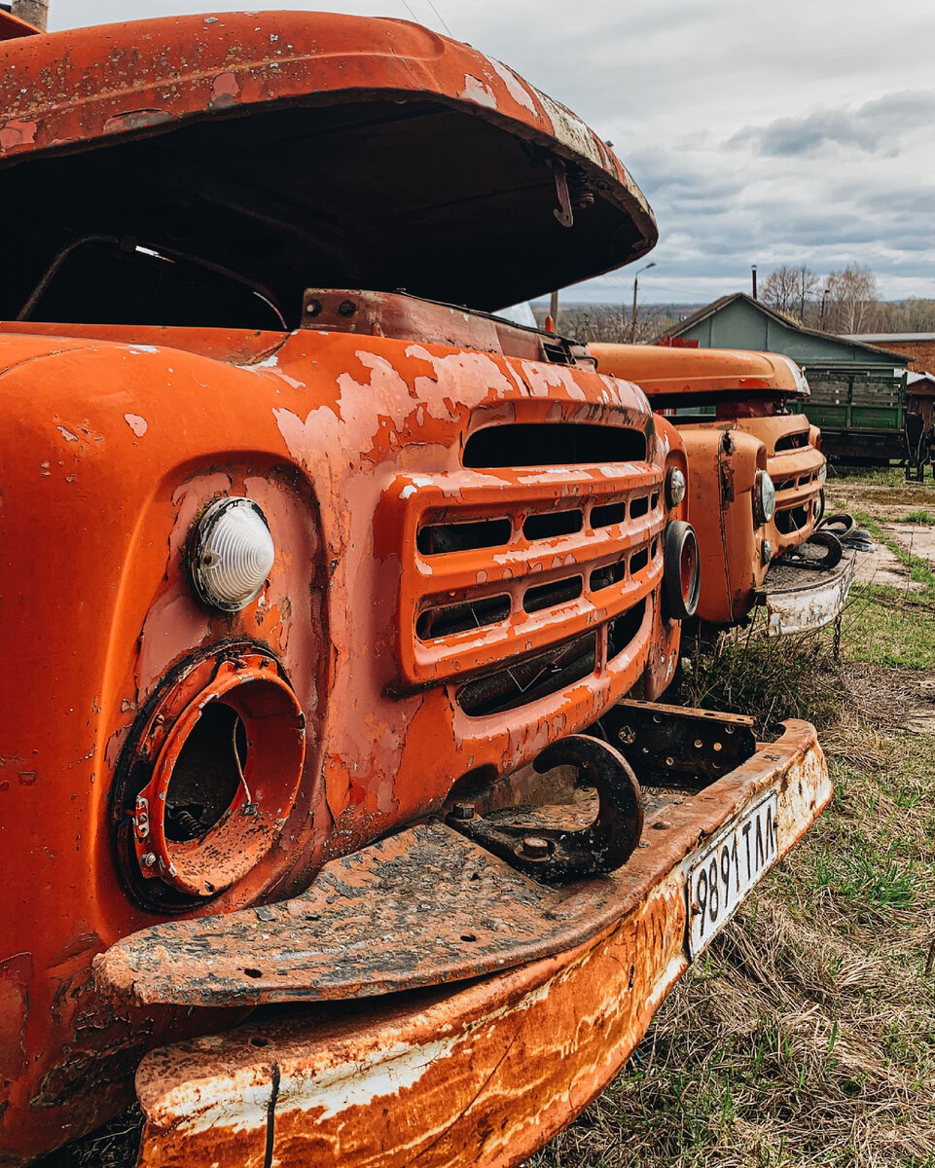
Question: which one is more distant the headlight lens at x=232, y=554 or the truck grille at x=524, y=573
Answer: the truck grille

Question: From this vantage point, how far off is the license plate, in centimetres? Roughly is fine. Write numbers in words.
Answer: two hundred centimetres

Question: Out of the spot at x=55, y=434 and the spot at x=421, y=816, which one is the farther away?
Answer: the spot at x=421, y=816

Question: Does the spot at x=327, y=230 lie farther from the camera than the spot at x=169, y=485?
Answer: yes

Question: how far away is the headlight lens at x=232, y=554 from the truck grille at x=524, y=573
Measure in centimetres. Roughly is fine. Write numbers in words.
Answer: forty-nine centimetres

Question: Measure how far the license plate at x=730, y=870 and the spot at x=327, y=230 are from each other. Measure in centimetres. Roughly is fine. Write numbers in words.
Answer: one hundred twenty-three centimetres

